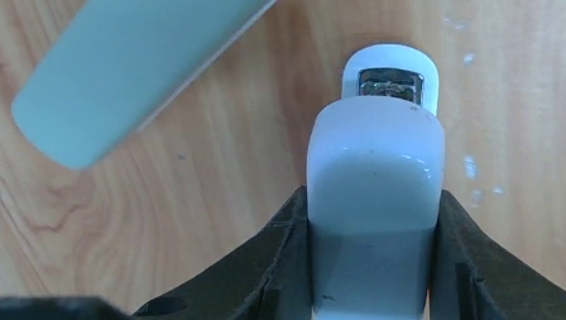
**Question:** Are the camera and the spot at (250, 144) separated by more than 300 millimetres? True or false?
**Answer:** false

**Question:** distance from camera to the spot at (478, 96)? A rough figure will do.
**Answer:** approximately 170 millimetres

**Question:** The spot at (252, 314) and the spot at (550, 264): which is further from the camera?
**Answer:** the spot at (550, 264)

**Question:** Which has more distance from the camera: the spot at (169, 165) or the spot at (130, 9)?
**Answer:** the spot at (169, 165)

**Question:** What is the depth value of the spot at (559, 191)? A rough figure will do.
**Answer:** approximately 178 millimetres

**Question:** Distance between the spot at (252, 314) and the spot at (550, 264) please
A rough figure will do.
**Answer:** approximately 156 millimetres

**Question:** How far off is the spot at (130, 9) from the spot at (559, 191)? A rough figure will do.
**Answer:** approximately 146 millimetres

